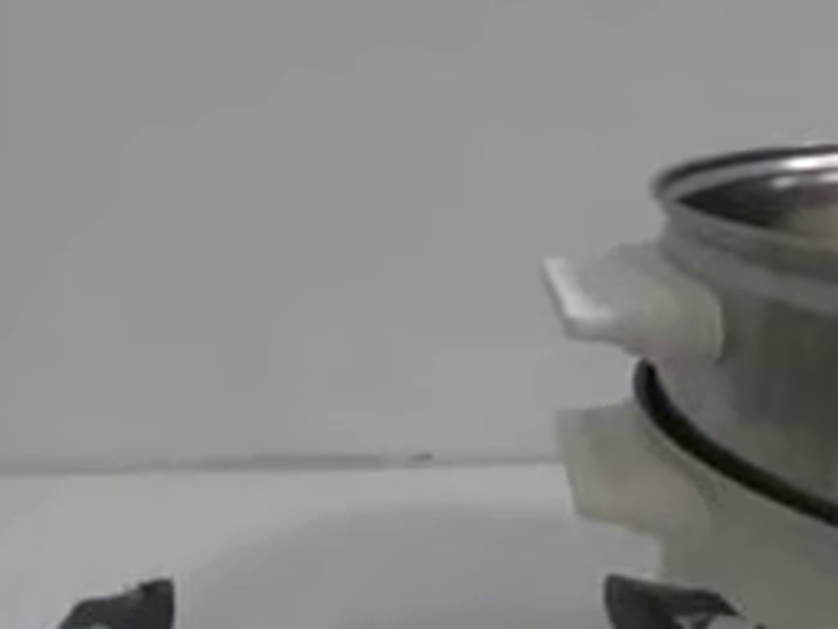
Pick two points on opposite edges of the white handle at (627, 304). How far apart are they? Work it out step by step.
True size ≈ 4.5 cm
Edges: (557, 310), (714, 298)
Apparent size = √((714 - 557)² + (310 - 298)²) = 157 px
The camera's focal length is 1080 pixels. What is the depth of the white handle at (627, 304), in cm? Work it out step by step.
Depth = focal length × true size / apparent size = 1080 × 4.5 / 157 = 31.0 cm
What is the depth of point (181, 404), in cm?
69.4
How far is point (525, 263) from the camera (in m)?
0.66
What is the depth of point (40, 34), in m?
0.63
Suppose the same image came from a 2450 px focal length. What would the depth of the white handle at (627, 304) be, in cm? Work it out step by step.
Depth = focal length × true size / apparent size = 2450 × 4.5 / 157 = 70.2 cm
